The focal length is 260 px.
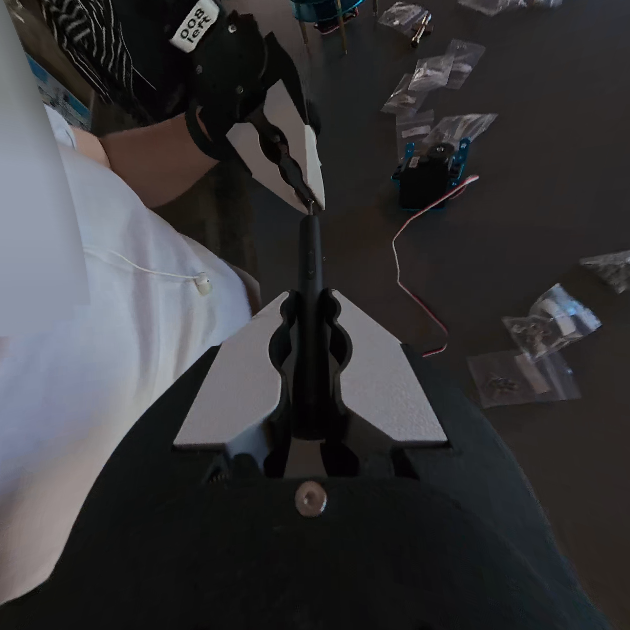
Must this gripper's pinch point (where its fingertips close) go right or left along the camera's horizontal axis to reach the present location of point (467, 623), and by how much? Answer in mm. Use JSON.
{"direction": "right", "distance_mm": 23}

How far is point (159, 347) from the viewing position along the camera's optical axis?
8.13 inches

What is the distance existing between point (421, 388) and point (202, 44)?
304 millimetres

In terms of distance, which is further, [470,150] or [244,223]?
[244,223]

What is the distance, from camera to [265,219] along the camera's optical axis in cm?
32.5

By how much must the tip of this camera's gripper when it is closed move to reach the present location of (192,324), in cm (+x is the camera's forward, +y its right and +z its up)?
(8.3, -10.7, -2.2)

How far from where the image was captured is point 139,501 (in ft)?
0.175

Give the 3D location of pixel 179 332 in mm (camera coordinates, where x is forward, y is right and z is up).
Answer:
(226, -115, -15)

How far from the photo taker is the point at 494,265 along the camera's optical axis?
232 millimetres

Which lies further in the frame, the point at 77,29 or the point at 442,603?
the point at 77,29

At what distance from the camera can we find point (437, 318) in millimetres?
234

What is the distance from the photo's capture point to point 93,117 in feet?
8.892

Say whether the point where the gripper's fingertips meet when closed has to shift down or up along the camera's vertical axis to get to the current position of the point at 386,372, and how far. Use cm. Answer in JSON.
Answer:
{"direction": "down", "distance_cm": 3.1}

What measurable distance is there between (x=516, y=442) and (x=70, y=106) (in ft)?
13.155

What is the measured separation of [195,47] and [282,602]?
1.074ft

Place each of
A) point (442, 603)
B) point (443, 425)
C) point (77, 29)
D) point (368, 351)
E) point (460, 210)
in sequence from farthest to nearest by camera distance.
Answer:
point (77, 29) → point (460, 210) → point (368, 351) → point (443, 425) → point (442, 603)

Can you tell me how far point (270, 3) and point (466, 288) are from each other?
0.595 metres

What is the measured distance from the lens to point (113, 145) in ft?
1.124

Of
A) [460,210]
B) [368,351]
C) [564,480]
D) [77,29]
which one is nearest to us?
[368,351]

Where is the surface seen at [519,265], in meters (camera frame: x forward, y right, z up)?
(0.226, 0.175, 0.042)

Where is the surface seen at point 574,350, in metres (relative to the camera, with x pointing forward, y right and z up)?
(0.199, 0.195, -0.027)

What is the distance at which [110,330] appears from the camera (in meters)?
0.183

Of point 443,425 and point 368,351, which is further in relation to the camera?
point 368,351

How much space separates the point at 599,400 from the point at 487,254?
0.133 metres

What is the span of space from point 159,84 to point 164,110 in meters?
0.119

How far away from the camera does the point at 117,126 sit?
8.191ft

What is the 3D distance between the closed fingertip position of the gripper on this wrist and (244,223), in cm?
170.4
